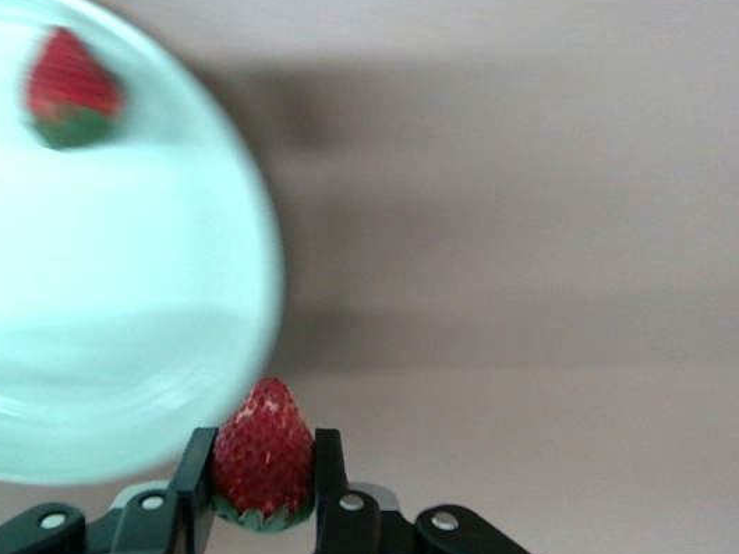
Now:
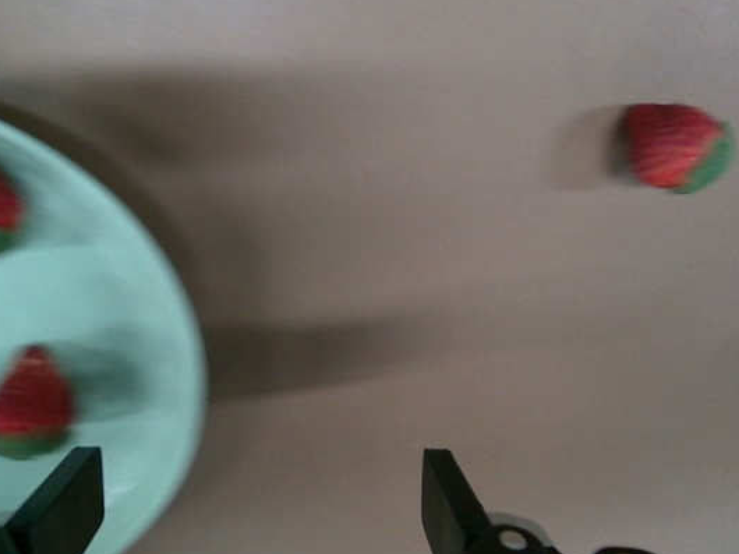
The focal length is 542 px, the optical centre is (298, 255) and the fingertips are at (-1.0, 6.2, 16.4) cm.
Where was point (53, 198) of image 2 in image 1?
[151, 96]
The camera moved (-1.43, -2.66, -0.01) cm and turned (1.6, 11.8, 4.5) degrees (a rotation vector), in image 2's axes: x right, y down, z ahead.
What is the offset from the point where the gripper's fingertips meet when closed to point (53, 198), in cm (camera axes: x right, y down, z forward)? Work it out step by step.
Match in image 1: (151, 96)
Lens distortion: small
With the camera's turn undone = (151, 96) rotated by (-1.6, -11.8, -4.5) degrees = (11, 117)
Parallax in y = 117 − 198 = -81 px
Pixels from centre = 117 − 255 = -138 px
Depth = (focal length × move down − pixels from centre × move ahead) ÷ parallax = (542 × (-2.66) − (-138) × (-0.01)) ÷ (-81) = (-1441.72 − 1.38) ÷ (-81) = -1443.1 ÷ (-81) = 17.8 cm
Right of the camera = (x − centre x) × depth ÷ focal length = (53 − 298) × 17.8 ÷ 542 = -8.0 cm
Down from the camera = (y − centre y) × depth ÷ focal length = (198 − 255) × 17.8 ÷ 542 = -1.9 cm
From the fingertips = (right, down, depth) − fingertips = (-8.0, -1.9, 17.8) − (-1.0, 6.2, 16.4) = (-7.0, -8.1, 1.4) cm
Between the fingers? no
